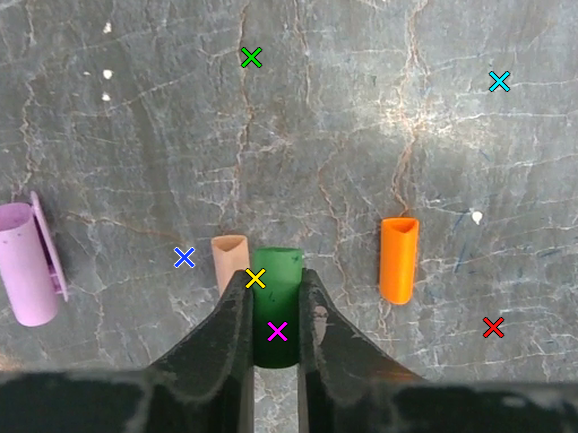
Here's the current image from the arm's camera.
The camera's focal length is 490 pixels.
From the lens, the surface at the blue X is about 18cm away.
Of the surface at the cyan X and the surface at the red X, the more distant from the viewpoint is the surface at the red X.
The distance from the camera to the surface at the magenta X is 12cm.
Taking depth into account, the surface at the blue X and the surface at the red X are 12cm apart.
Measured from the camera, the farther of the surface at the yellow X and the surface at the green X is the surface at the green X.
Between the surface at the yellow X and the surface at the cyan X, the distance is 10cm.
